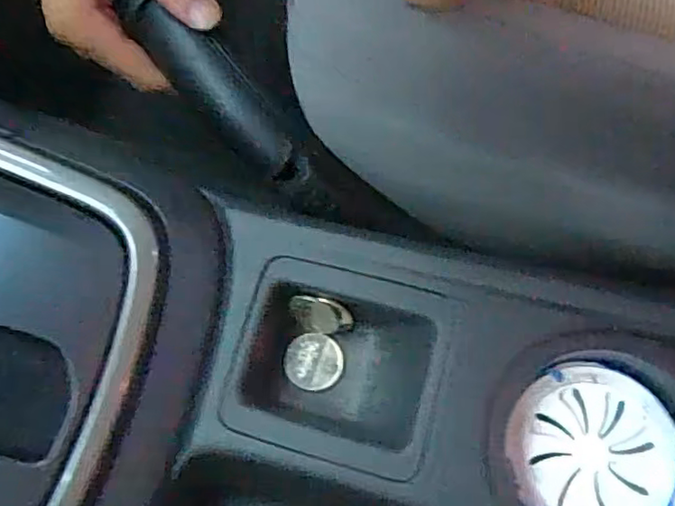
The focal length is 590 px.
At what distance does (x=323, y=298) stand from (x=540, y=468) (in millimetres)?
111

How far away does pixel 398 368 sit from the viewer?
0.25 meters

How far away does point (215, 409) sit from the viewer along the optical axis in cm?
23.3

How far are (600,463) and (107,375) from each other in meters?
0.20

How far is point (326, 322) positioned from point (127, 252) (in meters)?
0.09

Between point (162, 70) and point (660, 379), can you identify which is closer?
point (660, 379)

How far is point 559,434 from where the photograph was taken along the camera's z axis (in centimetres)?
24.0

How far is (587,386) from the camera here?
244mm

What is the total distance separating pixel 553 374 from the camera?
0.24m

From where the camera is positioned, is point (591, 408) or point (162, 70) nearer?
point (591, 408)

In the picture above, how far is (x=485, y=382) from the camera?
23.2 cm

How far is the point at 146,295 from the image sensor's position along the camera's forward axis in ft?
0.75

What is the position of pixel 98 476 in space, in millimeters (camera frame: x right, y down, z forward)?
(-87, 81, 214)

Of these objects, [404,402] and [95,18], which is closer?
[404,402]

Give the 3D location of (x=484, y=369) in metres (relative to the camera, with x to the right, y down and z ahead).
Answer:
(0.058, 0.046, 0.233)

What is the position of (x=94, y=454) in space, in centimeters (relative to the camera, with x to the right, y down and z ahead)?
(-8.8, 7.3, 21.3)

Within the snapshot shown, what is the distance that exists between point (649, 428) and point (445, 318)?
0.09 meters

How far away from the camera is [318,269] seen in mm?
248

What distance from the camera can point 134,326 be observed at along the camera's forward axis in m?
0.23

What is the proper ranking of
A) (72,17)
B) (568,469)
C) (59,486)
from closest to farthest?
1. (59,486)
2. (568,469)
3. (72,17)

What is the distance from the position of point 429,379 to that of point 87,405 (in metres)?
0.13

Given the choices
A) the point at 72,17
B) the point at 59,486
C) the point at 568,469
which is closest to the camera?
the point at 59,486
